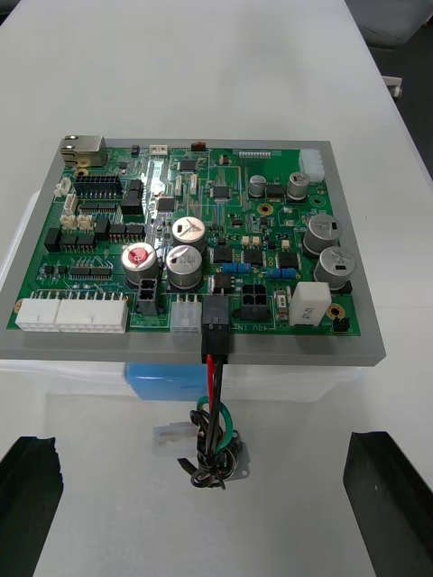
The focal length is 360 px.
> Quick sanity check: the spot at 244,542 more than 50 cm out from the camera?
No
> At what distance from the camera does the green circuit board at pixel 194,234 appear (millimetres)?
About 181 mm
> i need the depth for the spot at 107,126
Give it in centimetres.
About 51.7 cm
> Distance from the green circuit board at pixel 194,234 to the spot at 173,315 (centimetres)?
About 4.4 cm
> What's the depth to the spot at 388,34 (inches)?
About 50.4 in
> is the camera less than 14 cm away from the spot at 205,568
No
